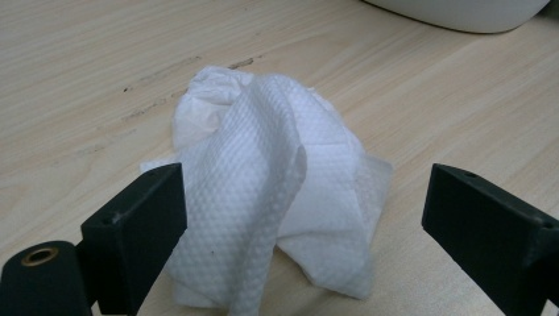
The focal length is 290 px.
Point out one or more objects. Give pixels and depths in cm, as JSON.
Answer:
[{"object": "crumpled white paper towel", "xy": [277, 178], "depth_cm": 11.1}]

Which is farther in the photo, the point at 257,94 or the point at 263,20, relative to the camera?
the point at 263,20

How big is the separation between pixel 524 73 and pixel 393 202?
0.464ft

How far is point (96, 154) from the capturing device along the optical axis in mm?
164

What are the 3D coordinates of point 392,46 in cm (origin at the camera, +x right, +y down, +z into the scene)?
(8.2, -8.1, 20.7)

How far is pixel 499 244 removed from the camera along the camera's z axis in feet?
0.228

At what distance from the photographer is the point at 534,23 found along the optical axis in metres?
0.219

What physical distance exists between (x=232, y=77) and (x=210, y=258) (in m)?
0.116

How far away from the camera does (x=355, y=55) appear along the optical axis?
0.664 ft

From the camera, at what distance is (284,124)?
117mm

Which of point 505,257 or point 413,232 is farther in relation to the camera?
point 413,232

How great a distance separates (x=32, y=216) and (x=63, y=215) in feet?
0.054

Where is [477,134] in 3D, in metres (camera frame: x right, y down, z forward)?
(0.117, -0.014, 0.168)

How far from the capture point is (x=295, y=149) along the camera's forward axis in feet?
0.346

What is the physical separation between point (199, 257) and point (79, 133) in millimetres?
116

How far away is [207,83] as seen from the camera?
0.184 metres

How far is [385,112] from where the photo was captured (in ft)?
0.581

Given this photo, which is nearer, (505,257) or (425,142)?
(505,257)
